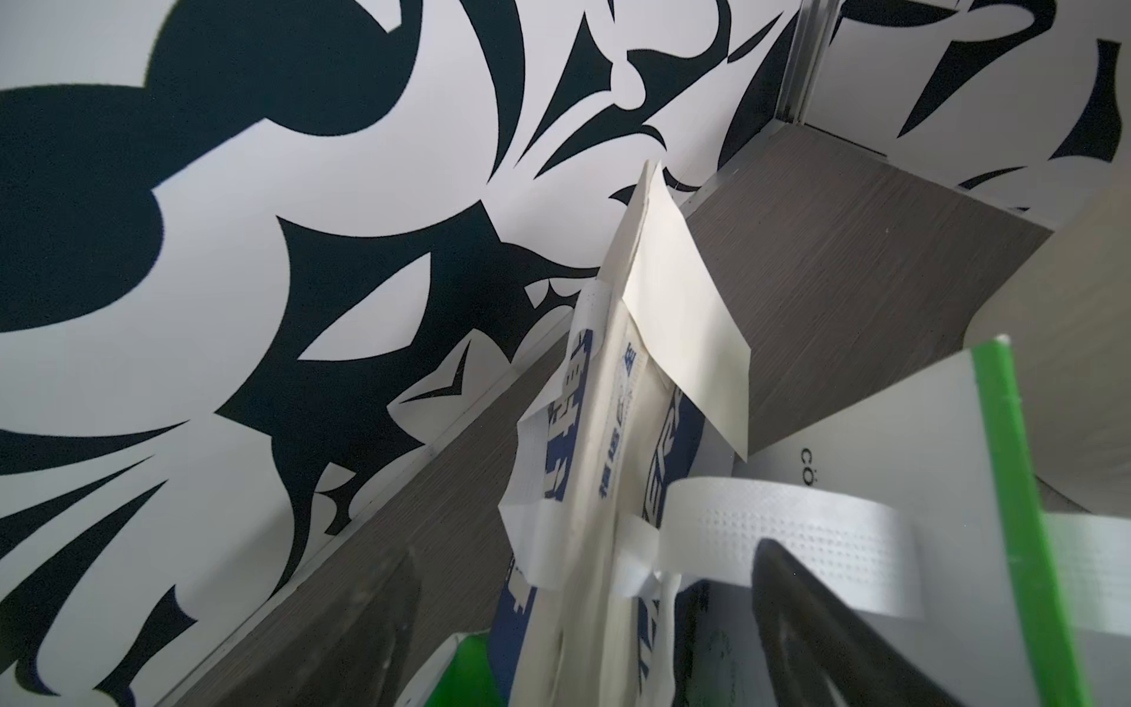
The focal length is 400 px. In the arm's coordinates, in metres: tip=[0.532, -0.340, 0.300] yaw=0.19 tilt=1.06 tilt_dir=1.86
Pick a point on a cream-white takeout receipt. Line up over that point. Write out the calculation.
Cream-white takeout receipt: at (686, 318)
Where the gripper would land: (636, 600)
Error right in the picture ≈ 0.043 m
Error up in the picture ≈ 0.096 m
Picture right, in the arm's axes = (cos(yaw), sin(yaw)) = (cos(0.19), sin(0.19)) = (0.982, 0.189)
Picture up, in the arm's axes = (-sin(yaw), cos(yaw)) = (-0.189, 0.982)
Move = error right · picture right + error up · picture up = 0.043 · (0.982, 0.189) + 0.096 · (-0.189, 0.982) = (0.024, 0.102) m
Goal = tip + move = (0.532, -0.340) + (0.024, 0.102) = (0.556, -0.238) m
Length of the move = √(0.024² + 0.102²) = 0.105 m
Lined up to begin with (within 0.02 m)? 0.105 ≥ 0.02, so no
